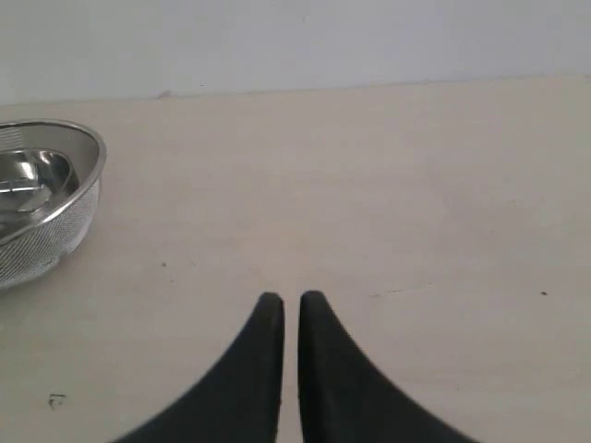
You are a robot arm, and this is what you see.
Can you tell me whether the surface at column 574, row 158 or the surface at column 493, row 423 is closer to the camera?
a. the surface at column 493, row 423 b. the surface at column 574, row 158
a.
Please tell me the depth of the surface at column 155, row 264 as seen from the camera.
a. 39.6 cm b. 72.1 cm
a.
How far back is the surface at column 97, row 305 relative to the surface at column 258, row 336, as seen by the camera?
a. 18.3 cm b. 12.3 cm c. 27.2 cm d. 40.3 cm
c.
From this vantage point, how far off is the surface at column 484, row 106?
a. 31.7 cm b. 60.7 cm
b.
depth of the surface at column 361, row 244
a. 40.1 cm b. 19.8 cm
a.
